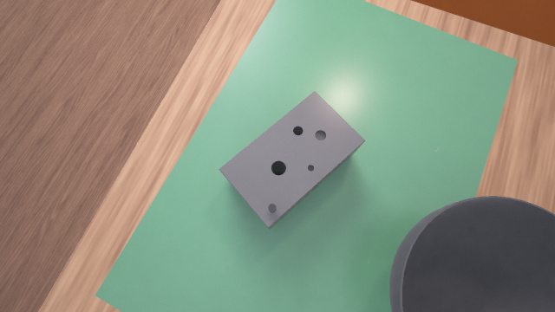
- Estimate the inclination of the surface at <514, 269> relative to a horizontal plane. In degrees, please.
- approx. 46°
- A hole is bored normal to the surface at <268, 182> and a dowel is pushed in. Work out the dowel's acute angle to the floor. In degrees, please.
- approx. 90°
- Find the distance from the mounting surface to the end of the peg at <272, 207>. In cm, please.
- approx. 0.9 centimetres
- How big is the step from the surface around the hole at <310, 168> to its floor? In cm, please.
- approx. 0.4 centimetres
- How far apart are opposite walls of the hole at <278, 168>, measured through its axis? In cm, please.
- approx. 1.2 centimetres
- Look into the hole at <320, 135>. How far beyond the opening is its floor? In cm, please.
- approx. 0.4 centimetres
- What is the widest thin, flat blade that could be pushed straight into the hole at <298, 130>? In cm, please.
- approx. 0.8 centimetres
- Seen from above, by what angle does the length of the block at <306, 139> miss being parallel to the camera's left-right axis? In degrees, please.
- approx. 41°
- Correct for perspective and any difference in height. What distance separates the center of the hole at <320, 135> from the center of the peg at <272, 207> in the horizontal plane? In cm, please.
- approx. 7.3 centimetres
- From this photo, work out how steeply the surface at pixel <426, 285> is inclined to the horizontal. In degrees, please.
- approx. 0°
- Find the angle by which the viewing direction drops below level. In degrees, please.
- approx. 74°
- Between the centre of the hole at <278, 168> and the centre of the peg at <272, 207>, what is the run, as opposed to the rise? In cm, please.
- approx. 3.3 centimetres
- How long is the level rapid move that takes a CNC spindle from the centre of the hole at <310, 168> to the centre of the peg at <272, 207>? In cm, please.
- approx. 4.5 centimetres
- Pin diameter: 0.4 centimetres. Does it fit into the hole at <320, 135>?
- yes
